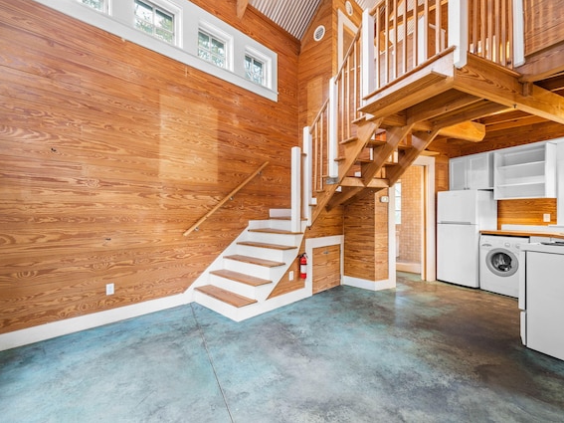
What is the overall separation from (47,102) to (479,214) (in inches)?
221

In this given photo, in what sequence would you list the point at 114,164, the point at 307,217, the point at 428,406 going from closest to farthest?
the point at 428,406 → the point at 114,164 → the point at 307,217

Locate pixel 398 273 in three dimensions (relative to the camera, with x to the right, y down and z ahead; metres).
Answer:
(2.33, 1.23, 5.41)

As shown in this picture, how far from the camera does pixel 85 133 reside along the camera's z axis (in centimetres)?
281

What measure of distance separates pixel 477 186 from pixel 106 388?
532cm

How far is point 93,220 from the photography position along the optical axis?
9.41ft

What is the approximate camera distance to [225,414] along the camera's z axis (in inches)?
64.7

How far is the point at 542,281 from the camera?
2.33 m

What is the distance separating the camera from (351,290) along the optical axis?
166 inches

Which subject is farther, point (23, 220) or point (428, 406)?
point (23, 220)

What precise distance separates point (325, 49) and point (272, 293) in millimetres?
4082

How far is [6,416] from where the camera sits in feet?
5.43

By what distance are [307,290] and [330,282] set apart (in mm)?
615

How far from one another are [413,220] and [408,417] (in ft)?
17.5

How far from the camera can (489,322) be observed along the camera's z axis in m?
2.96

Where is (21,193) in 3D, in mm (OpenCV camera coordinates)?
(-2347, -160, 2501)

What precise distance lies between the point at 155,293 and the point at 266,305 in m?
1.34

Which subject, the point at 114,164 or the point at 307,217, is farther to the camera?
the point at 307,217

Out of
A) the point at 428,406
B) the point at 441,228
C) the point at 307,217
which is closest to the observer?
the point at 428,406

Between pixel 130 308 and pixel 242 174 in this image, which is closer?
pixel 130 308

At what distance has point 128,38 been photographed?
3.11 m

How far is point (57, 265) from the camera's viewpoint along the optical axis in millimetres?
2679

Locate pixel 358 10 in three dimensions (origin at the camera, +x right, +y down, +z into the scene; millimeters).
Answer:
(1447, -3789, 5130)
